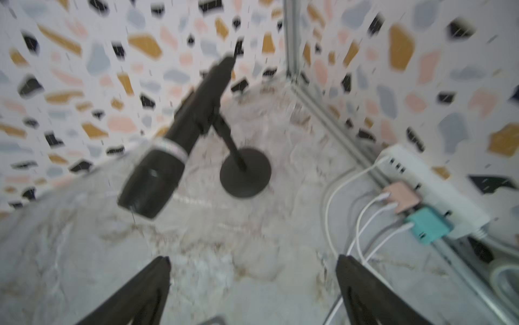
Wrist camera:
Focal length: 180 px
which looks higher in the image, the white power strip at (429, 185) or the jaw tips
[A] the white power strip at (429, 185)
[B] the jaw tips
A
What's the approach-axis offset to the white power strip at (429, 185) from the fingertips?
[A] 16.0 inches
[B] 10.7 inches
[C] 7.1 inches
C
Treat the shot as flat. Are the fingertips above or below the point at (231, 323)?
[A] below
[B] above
B
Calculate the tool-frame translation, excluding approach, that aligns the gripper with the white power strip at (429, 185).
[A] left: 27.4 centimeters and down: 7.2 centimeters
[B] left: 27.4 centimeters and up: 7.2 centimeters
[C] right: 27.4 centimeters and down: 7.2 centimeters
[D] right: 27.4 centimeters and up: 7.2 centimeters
C
